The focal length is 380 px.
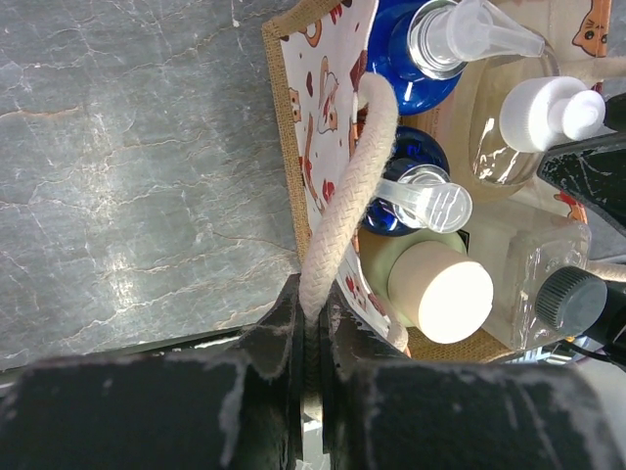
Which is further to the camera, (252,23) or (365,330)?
(252,23)

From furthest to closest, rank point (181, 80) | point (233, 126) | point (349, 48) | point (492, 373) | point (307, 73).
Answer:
1. point (233, 126)
2. point (181, 80)
3. point (307, 73)
4. point (349, 48)
5. point (492, 373)

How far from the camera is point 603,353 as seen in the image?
0.42m

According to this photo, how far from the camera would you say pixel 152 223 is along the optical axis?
28.4 cm

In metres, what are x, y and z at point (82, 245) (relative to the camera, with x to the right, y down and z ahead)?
(-0.170, 0.008, 0.272)

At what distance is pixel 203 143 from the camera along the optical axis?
0.28m

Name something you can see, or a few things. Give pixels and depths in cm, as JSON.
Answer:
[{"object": "canvas bag", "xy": [286, 117], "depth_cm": 28.9}]

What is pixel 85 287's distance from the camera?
282 millimetres

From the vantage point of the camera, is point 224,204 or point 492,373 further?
point 224,204

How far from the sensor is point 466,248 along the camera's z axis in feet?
0.78

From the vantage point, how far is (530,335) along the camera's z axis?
0.21 m

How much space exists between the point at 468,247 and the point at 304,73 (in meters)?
0.15

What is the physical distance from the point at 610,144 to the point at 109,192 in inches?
11.22

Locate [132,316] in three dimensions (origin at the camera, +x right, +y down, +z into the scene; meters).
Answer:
(-0.147, 0.065, 0.300)

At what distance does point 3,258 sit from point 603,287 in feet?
1.21

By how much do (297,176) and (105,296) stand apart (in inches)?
6.84

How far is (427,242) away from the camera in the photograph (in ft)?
0.71

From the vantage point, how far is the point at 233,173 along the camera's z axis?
29.3 centimetres
